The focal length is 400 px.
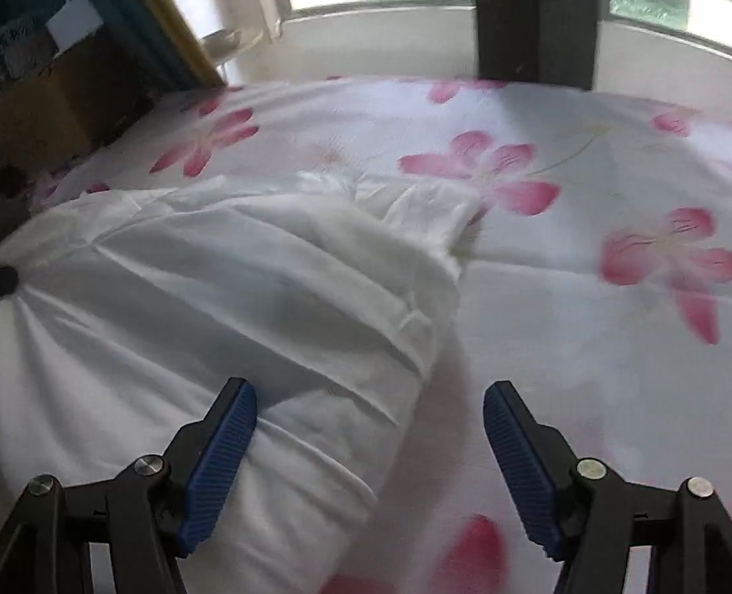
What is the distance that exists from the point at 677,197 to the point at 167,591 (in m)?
0.292

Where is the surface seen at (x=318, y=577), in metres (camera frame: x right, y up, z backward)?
(-0.015, -0.085, -0.100)

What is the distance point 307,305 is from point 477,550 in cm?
10.4

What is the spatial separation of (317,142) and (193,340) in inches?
8.22

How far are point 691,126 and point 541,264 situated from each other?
0.770 feet

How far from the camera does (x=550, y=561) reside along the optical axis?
10.6 centimetres

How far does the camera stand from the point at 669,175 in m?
0.206

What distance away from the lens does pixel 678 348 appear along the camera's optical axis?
0.460 feet

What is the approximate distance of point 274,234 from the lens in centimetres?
14.3

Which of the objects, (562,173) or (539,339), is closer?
(539,339)

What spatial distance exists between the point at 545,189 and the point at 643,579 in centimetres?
20.9

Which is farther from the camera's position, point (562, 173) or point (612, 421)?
point (562, 173)

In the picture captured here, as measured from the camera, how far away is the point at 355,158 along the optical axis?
269 mm

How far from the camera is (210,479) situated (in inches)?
3.23

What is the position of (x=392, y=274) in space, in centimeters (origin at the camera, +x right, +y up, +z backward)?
(1.0, 0.8, -14.5)

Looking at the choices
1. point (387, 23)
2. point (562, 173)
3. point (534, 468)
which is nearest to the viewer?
point (534, 468)

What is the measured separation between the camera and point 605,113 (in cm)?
26.0

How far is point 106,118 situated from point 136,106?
0.042m

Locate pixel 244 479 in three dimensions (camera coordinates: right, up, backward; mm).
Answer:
(-35, -53, -104)

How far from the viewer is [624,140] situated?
23.5cm

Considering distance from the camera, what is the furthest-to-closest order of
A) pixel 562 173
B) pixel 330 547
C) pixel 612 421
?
pixel 562 173, pixel 612 421, pixel 330 547

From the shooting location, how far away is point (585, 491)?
2.68 inches

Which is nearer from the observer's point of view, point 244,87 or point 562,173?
point 562,173
